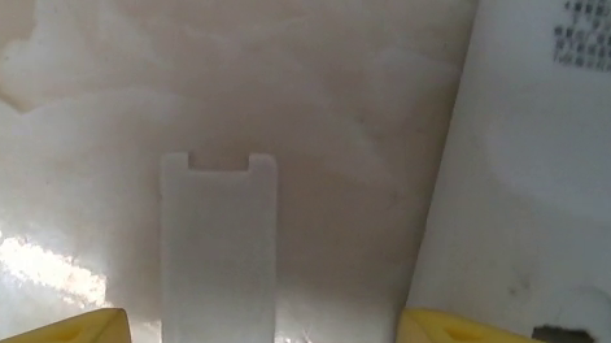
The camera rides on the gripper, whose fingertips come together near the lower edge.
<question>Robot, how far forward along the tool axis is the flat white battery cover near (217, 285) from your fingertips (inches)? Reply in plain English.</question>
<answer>Around 0.7 in forward.</answer>
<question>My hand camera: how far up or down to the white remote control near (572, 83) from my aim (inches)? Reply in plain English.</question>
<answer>Estimate: 1.7 in up.</answer>
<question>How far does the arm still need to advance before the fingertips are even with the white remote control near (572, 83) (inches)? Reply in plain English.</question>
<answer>Around 0.5 in to go.</answer>
